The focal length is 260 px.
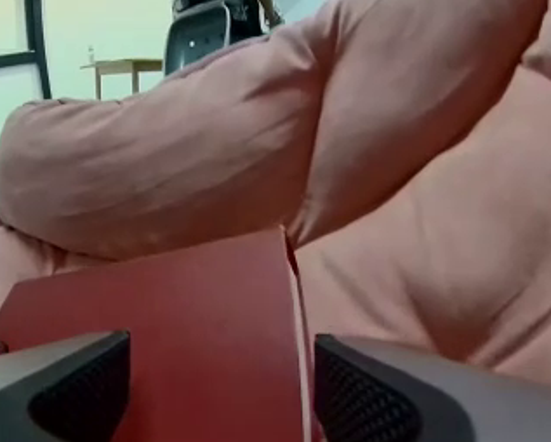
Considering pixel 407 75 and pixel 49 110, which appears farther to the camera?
pixel 49 110

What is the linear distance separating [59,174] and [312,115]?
0.774 feet

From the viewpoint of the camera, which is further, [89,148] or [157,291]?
[89,148]

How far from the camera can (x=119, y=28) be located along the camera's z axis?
1.874 m

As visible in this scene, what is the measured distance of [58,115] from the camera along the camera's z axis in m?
0.197

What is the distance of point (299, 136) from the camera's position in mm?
209

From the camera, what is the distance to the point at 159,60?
1420 mm

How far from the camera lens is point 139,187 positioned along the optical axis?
19.8 centimetres

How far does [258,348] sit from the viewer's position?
0.091m

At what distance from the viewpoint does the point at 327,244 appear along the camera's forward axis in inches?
7.57

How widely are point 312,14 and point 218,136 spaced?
145 mm

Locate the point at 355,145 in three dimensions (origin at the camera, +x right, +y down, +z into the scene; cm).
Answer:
(6.0, -5.5, 19.1)

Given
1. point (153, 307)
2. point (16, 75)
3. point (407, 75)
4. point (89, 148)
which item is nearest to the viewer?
point (153, 307)

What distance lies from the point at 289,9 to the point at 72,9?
3.044 metres

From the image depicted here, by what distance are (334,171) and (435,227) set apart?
87mm

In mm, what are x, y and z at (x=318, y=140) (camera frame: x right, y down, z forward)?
(36, -65, 210)

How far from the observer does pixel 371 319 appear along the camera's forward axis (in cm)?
14.5

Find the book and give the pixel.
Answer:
(209, 416)
